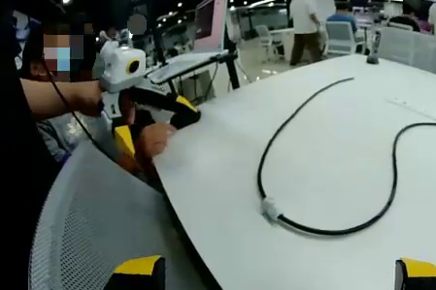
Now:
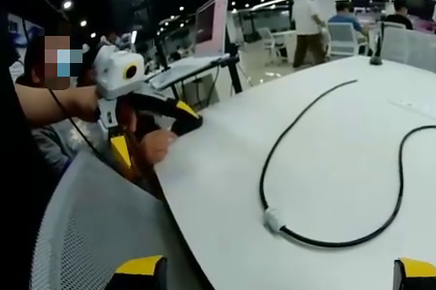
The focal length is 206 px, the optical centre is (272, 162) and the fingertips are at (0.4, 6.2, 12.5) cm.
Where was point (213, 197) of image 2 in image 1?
[211, 187]
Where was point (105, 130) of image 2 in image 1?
[109, 121]
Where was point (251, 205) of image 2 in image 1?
[248, 194]
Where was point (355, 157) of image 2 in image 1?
[351, 151]
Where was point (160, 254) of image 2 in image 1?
[159, 252]
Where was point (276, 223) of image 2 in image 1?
[275, 211]
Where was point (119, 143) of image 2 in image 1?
[124, 132]
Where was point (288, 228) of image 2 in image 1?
[286, 216]
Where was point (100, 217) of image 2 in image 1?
[100, 207]
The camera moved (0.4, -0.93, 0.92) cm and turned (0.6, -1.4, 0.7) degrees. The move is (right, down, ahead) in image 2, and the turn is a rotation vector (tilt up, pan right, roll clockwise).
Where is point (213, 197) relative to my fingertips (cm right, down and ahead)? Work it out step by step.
In image 1: (211, 187)
Lens distortion: small
Without the rotation = (211, 187) rotated by (-0.6, 1.4, -0.7) degrees = (217, 190)
Shift in y = 190 − 197 = -7 px, too small to triangulate
Estimated depth ≈ 31.9 cm
Right of the camera ≈ -9.6 cm
Down from the camera ≈ 5.7 cm
From the fingertips = (right, down, depth) − fingertips = (-9.6, 5.7, 31.9) − (0.4, 6.2, 12.5) = (-10.0, -0.5, 19.4) cm
Between the fingers? no
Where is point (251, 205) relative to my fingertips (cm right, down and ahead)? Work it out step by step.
In image 1: (248, 194)
Lens distortion: small
Without the rotation = (248, 194) rotated by (-0.6, 1.4, -0.7) degrees = (253, 196)
Shift in y = 196 − 205 = -9 px, too small to triangulate
Estimated depth ≈ 29.6 cm
Right of the camera ≈ -3.2 cm
Down from the camera ≈ 6.3 cm
From the fingertips = (right, down, depth) − fingertips = (-3.2, 6.3, 29.6) − (0.4, 6.2, 12.5) = (-3.6, 0.1, 17.1) cm
Between the fingers? no
